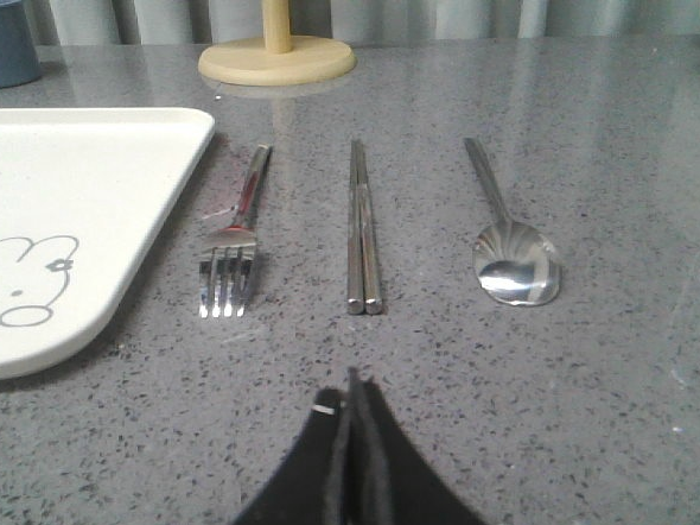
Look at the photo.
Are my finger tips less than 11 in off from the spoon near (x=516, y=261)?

yes

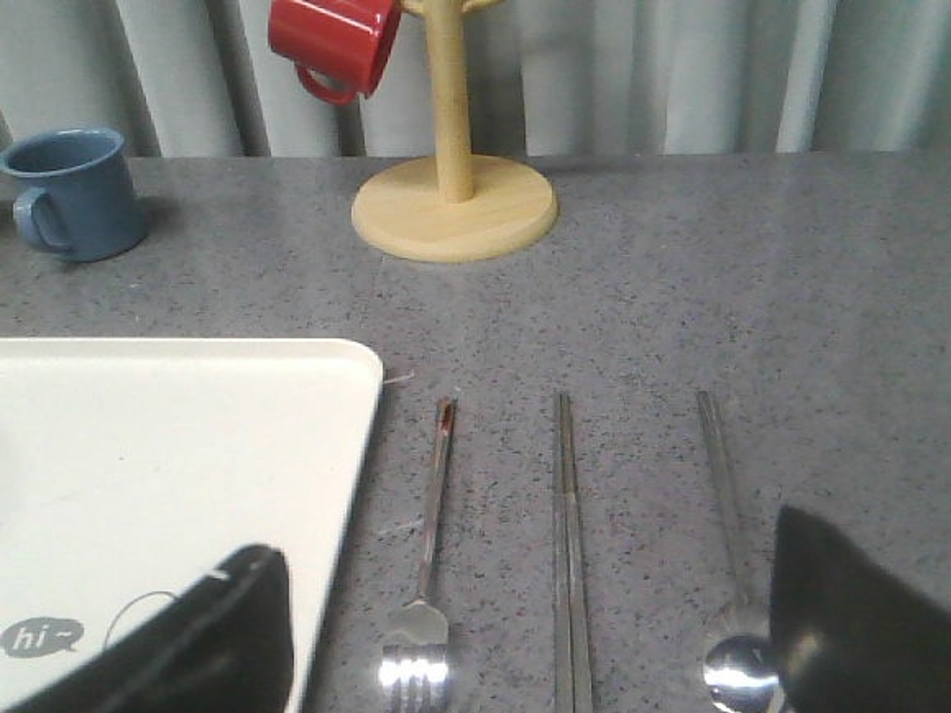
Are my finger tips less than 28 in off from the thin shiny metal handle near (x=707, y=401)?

yes

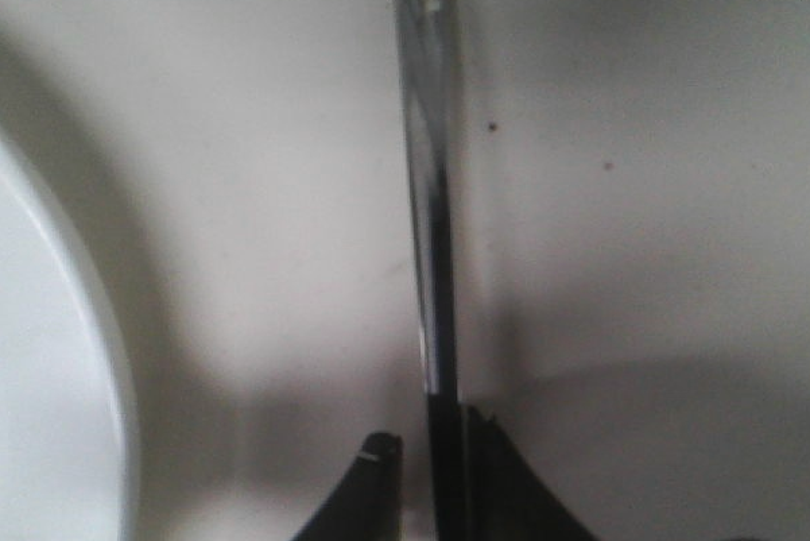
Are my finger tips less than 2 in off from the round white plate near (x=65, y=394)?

no

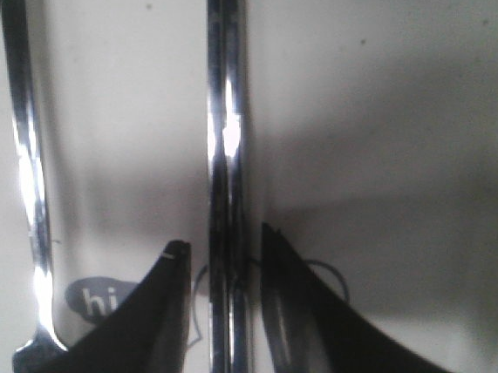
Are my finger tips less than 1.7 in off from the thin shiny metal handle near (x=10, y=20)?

no

